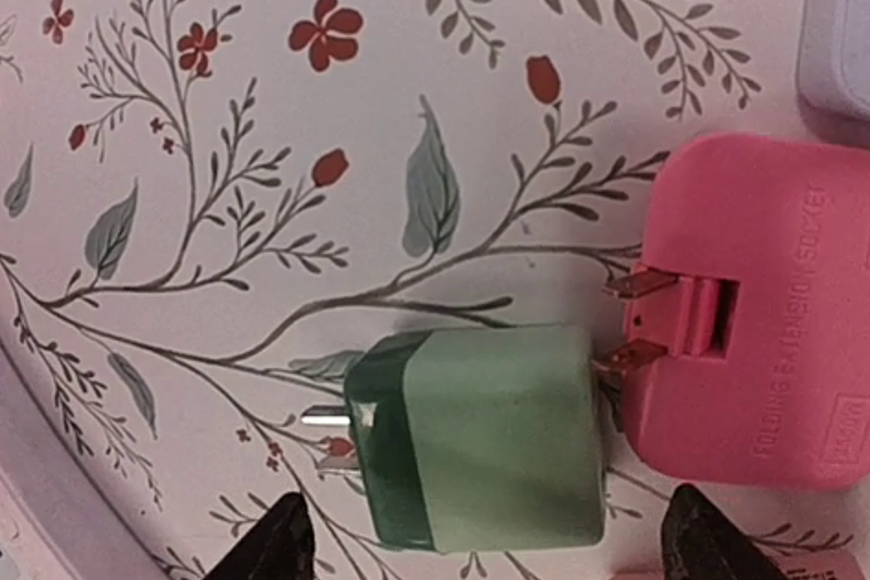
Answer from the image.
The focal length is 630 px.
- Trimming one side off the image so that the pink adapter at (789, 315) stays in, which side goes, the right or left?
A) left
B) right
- A
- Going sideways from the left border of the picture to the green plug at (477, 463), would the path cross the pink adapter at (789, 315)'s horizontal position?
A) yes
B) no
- B
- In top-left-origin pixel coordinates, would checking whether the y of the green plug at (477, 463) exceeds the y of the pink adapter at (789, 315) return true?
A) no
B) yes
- B
